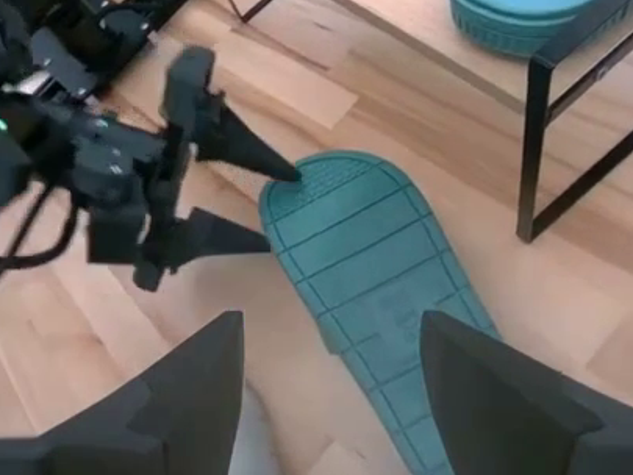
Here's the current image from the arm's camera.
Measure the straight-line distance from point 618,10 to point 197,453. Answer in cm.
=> 22.9 centimetres
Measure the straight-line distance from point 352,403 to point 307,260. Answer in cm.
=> 10.6 centimetres
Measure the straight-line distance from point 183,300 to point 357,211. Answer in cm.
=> 18.7 centimetres
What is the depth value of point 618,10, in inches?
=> 8.1 inches
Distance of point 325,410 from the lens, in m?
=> 0.353 metres
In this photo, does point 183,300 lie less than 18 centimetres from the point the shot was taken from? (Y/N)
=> N
